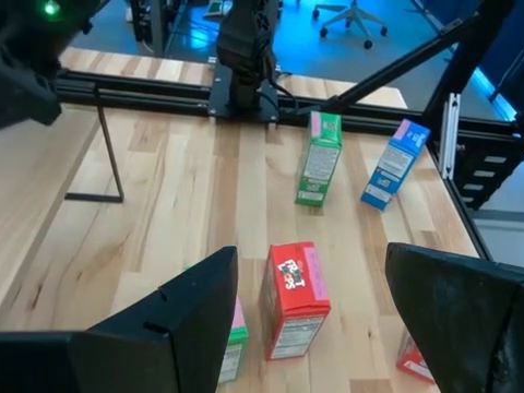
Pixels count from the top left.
Relative to the gripper, is the green box @ (322,149) on the left? (yes/no) -> No.
Give the along-axis distance from the fingertip plane to the red box @ (295,304). [cm] Leave out the unit. -> 15.7
Give the vertical distance between the gripper's pointing direction and the red box @ (295,304) in the hand-mounted camera view. [cm] Leave out the unit. Use signs: + is down. -> 13.0
can u tell if the blue box @ (404,147) is left or right of gripper -> right
What's the remaining forward stroke to the green box @ (322,149)? [cm] Leave out the unit. -> 36.0
How far does the TCP still need to travel forward to reach the level of the blue box @ (404,147)? [cm] Leave out the unit. -> 38.5
